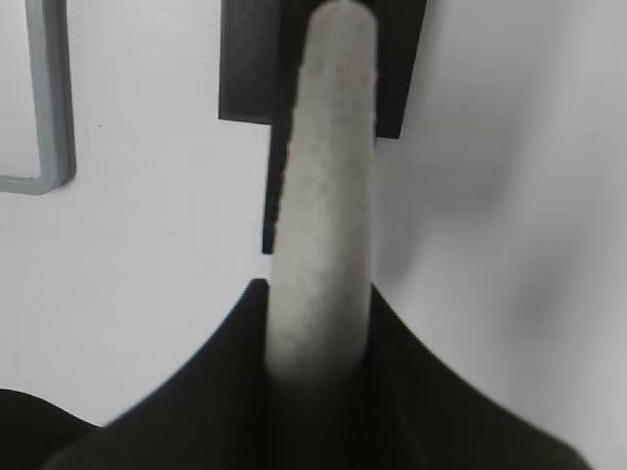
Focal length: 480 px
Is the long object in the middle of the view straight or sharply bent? It is roughly straight, with only a slight curve.
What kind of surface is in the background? A plain, pale white or grey surface.
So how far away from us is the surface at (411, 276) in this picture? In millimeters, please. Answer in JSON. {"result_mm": 240}
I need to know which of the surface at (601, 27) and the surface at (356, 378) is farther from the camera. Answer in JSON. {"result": "surface at (601, 27)"}
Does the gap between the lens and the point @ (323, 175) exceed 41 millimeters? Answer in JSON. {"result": true}
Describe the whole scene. A long, pale grey object with a rounded end runs up the middle of the view, in front of dark gripper parts at the bottom. Behind it is a pale surface with a black shape at the top and part of a grey frame with a rounded corner at the upper left.
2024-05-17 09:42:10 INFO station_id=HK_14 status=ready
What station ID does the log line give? The station ID in the log line is HK_14.
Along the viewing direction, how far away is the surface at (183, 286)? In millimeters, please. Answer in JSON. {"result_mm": 244}
